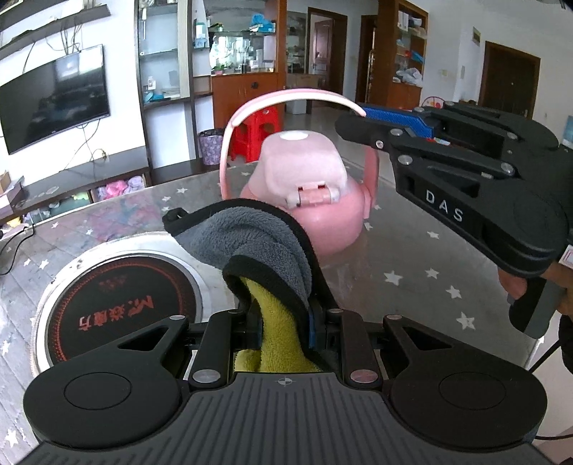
**Depth estimate for the folded grey-and-yellow cloth located at (x=265, y=258), please. Round it.**
0.1 meters

**I need to know which of the pink-lidded bottle located at (x=315, y=186) and the spot at pixel (x=476, y=323) is farther from the camera.**
the spot at pixel (x=476, y=323)

**I need to know which is nearer the camera, the spot at pixel (x=186, y=39) or the spot at pixel (x=156, y=121).**
the spot at pixel (x=186, y=39)

**Give me the range from the camera to the spot at pixel (x=184, y=79). Round it.**
1.6 meters

**What's the distance to the spot at pixel (x=462, y=258) from the camera position? Round it.**
0.4 meters

